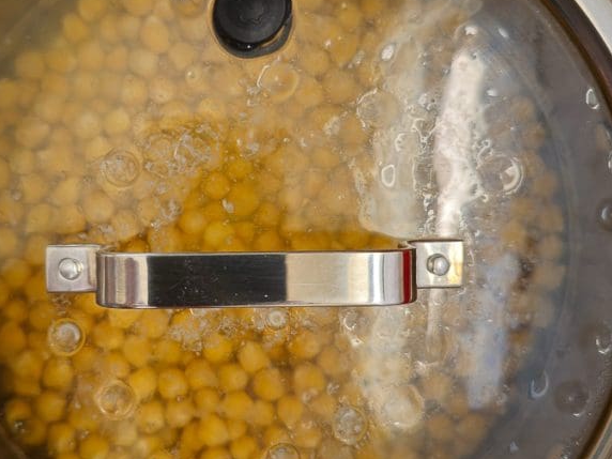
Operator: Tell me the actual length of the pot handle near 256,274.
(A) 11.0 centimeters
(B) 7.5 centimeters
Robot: (A)
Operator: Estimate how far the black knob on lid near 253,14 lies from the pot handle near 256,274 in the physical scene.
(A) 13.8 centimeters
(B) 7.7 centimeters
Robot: (B)
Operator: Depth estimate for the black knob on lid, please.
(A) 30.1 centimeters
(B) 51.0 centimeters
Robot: (A)
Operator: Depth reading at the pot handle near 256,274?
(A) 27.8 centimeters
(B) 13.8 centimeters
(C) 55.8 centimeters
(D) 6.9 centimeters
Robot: (A)
